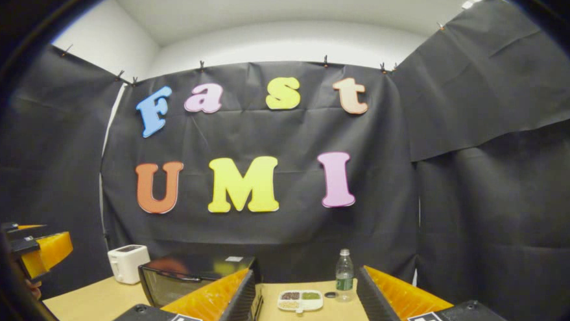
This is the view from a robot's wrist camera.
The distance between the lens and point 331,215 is 944 mm.
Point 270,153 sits 1053 mm from the camera.
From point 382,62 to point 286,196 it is 1354 mm.
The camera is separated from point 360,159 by 1017 mm.
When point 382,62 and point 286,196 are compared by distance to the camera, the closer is point 286,196.
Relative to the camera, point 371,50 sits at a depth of 1407 mm.
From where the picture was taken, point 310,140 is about 1068 mm away.
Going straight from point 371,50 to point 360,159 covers 1178 mm.
